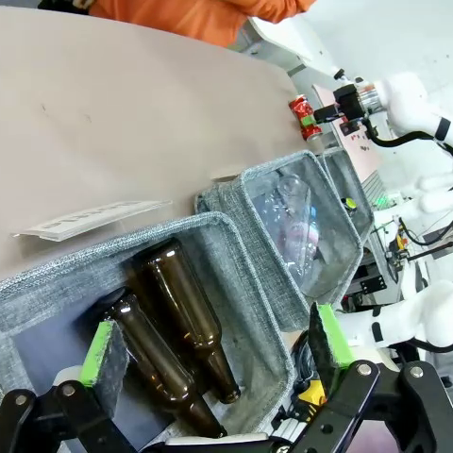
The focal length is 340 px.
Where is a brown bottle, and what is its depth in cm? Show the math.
Pixel: (162, 264)
Edges: (177, 332), (214, 313)
Span in pixels = sqrt((214 - 177)**2 + (332 - 313)**2) = 42 px
Physical span ~ 4.3 cm
Distance = focal length * physical span / span in pixels = 340 * 4.3 / 42 = 34.8 cm
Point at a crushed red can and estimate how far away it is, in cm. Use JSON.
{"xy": [301, 108], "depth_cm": 86.8}
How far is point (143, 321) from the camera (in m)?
0.29
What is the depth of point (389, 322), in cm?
78.5
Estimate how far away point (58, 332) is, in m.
0.27
